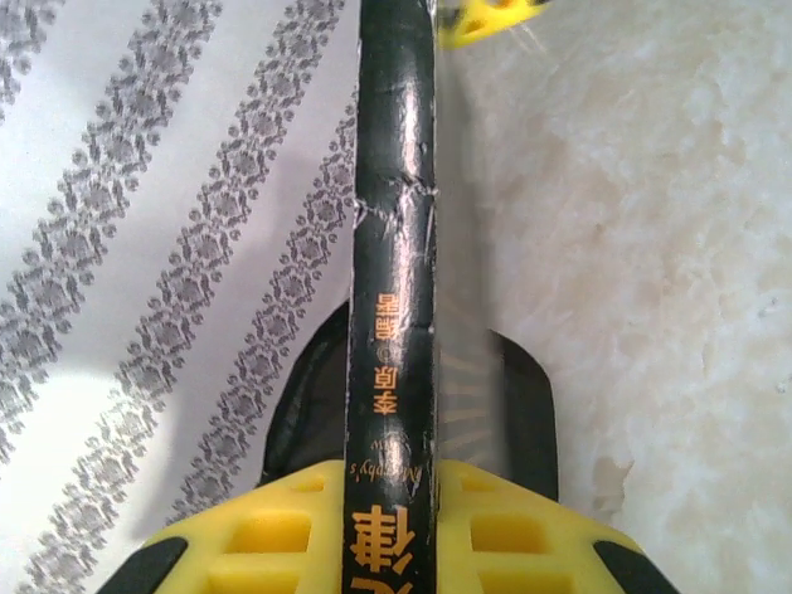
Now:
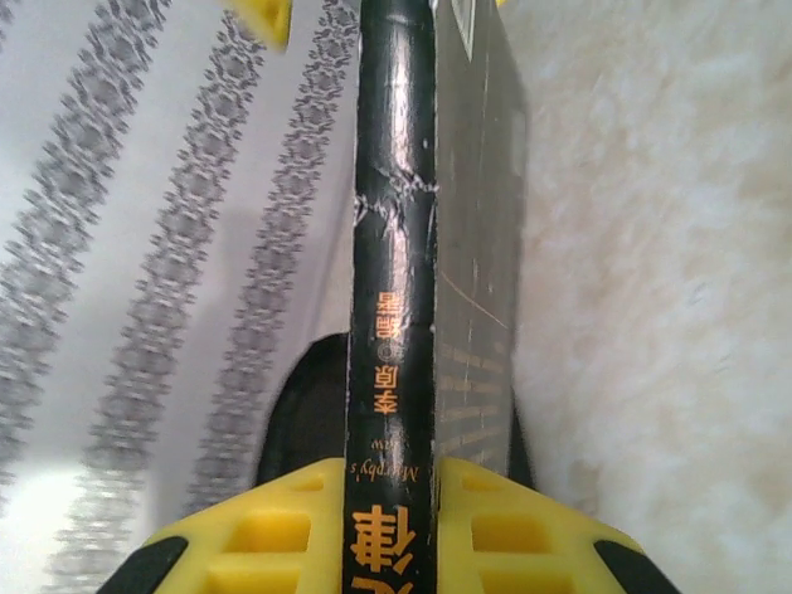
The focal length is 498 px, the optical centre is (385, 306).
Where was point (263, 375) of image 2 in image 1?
[295, 323]
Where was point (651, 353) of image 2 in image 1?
[706, 360]
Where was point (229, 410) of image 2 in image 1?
[259, 352]
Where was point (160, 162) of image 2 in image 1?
[228, 95]
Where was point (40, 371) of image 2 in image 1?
[85, 281]
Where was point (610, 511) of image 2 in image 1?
[633, 514]
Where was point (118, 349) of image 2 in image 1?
[163, 273]
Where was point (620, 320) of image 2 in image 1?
[677, 321]
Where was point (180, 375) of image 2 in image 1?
[215, 309]
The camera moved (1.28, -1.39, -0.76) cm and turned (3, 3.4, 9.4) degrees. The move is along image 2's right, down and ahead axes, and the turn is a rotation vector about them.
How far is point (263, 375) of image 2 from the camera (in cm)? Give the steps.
In image 1: (295, 323)
Lens distortion: small
With the camera's turn undone = (295, 323) rotated by (-3, -3.4, -9.4) degrees = (270, 367)
Disparity in y = 367 − 375 = -8 px, too small to triangulate
Estimated depth ≈ 71.0 cm
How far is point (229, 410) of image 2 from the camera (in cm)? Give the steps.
In image 1: (259, 352)
Lens distortion: small
With the camera's turn undone = (259, 352) rotated by (-3, -3.4, -9.4) degrees = (238, 402)
Disparity in x = 238 − 229 = 9 px, too small to triangulate
Estimated depth ≈ 67.9 cm
